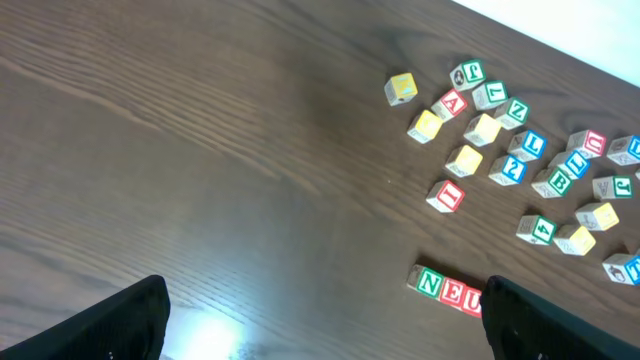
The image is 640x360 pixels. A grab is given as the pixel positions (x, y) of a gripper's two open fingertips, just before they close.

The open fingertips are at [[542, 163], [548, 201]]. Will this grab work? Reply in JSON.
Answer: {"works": true}

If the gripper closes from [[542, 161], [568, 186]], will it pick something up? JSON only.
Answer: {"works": true}

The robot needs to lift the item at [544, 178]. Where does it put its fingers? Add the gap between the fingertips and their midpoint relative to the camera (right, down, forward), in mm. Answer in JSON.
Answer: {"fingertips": [[548, 152], [575, 183]], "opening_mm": 60, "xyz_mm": [347, -18, 467]}

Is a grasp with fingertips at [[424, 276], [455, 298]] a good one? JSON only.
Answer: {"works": false, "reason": "too_narrow"}

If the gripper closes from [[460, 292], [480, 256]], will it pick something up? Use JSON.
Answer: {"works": false, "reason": "finger_hits_object"}

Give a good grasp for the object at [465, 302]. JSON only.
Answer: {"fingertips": [[433, 306], [446, 268]]}

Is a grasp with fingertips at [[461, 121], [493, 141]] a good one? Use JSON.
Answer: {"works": true}

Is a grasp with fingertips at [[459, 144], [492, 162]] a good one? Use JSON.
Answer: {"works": false, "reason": "slips"}

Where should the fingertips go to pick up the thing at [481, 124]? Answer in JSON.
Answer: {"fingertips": [[455, 121], [497, 148]]}

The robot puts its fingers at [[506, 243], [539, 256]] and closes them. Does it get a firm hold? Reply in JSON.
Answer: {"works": false, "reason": "slips"}

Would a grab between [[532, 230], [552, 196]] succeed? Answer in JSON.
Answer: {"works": false, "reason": "finger_hits_object"}

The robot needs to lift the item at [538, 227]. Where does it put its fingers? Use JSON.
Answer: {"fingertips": [[521, 248], [540, 212]]}

